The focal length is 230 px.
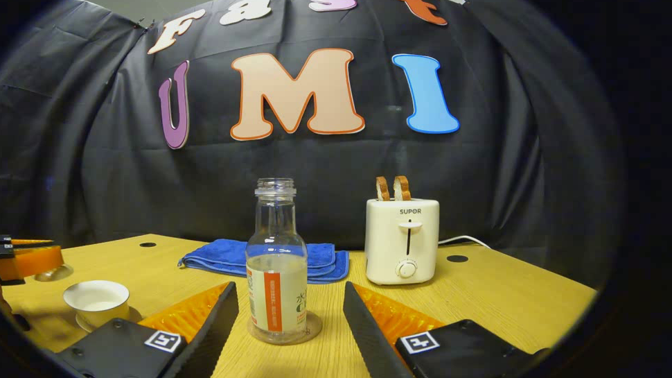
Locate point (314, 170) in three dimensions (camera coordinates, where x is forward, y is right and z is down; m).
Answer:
(0.575, -0.056, -0.056)

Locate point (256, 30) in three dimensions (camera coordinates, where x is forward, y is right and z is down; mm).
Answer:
(566, -248, -655)

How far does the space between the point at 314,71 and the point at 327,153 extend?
0.285 meters

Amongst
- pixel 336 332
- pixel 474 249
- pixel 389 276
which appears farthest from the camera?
pixel 474 249

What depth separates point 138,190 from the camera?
0.588 meters

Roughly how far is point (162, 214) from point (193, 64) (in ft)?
2.150

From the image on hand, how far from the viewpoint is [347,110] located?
562 mm

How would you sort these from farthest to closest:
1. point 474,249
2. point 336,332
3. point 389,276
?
point 474,249 > point 389,276 > point 336,332

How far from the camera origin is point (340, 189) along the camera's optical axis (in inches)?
22.72

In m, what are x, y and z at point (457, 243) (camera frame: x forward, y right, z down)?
(0.588, 0.380, 0.180)

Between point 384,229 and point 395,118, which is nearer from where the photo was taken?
point 384,229

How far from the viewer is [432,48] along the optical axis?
0.555 meters

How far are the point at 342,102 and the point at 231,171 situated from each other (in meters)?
0.384

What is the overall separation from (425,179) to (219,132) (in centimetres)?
61.6

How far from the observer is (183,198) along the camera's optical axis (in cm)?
59.0

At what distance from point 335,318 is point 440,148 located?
532 millimetres

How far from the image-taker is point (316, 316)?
0.844ft

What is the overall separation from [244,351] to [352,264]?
1.144 ft

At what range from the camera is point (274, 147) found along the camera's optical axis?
573 mm

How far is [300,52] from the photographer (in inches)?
22.07

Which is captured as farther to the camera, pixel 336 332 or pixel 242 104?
pixel 242 104

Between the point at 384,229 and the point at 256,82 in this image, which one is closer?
the point at 384,229

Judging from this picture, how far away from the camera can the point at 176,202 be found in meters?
0.591
